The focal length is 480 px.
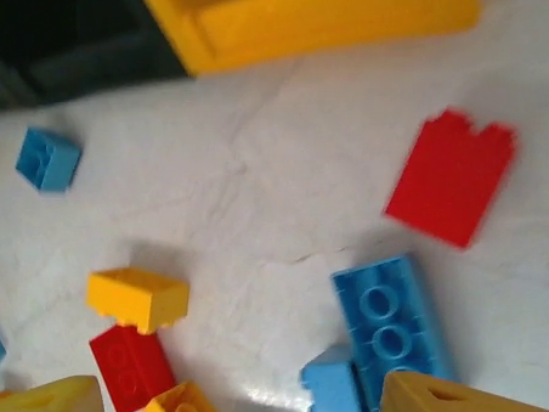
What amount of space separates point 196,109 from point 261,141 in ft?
0.148

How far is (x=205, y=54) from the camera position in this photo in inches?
8.17

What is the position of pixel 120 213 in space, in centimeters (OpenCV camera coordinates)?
(-9.4, 0.4, 28.6)

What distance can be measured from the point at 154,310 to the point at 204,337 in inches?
1.37

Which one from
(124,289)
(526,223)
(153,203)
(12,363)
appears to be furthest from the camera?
(12,363)

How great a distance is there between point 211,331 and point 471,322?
129 millimetres

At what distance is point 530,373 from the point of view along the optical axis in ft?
0.614

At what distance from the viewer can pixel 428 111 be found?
0.667 feet

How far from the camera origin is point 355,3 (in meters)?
0.176

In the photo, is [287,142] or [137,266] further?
[137,266]

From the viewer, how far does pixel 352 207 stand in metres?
0.219

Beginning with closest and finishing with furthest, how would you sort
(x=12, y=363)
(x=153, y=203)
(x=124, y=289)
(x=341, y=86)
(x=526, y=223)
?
(x=526, y=223)
(x=341, y=86)
(x=124, y=289)
(x=153, y=203)
(x=12, y=363)

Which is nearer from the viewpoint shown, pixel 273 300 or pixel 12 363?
pixel 273 300

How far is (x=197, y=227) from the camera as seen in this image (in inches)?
10.19

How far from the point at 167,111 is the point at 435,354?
18.4cm

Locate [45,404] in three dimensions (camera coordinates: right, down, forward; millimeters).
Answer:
(-37, 32, 74)

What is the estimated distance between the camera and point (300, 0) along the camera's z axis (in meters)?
0.182

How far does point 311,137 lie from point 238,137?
40mm

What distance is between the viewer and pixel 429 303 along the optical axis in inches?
7.66

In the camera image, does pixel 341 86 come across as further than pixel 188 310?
No

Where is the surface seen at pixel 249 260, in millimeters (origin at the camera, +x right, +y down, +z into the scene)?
(-13, 28, 244)

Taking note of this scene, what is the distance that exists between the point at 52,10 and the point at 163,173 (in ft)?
0.402

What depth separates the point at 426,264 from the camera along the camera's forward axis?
0.670 ft
